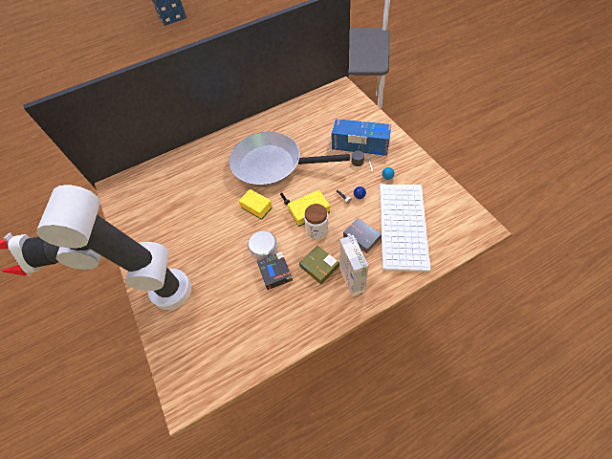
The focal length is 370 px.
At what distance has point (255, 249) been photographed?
1.06 metres

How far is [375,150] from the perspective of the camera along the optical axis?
4.111 ft

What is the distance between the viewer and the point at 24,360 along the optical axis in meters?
1.73

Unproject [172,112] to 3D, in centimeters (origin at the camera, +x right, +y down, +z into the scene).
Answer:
(-45.1, -39.6, 124.6)

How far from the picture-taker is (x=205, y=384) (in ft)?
2.98

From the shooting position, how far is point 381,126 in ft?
4.04

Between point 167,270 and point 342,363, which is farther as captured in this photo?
point 342,363

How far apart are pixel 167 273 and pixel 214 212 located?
0.974 ft

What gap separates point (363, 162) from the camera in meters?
1.25

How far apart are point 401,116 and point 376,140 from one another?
134.8cm

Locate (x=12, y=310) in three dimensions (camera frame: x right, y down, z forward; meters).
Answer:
(-1.494, 0.412, 1.880)

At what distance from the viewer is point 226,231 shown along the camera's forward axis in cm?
114.4

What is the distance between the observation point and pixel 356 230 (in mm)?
1080

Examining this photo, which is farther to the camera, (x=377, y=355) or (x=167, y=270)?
(x=377, y=355)

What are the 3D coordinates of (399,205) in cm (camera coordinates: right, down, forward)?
(28.6, -7.5, 113.2)

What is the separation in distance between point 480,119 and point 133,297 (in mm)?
2254

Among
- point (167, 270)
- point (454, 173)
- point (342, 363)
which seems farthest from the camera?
point (454, 173)

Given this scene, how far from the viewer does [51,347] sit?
69.26 inches

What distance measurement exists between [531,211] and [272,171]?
4.889ft

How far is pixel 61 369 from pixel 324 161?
1.55 m

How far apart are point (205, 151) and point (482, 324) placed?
140.0cm

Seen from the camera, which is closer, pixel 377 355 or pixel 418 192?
pixel 418 192

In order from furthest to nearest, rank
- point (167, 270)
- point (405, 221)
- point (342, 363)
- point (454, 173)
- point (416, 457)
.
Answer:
1. point (454, 173)
2. point (342, 363)
3. point (416, 457)
4. point (405, 221)
5. point (167, 270)
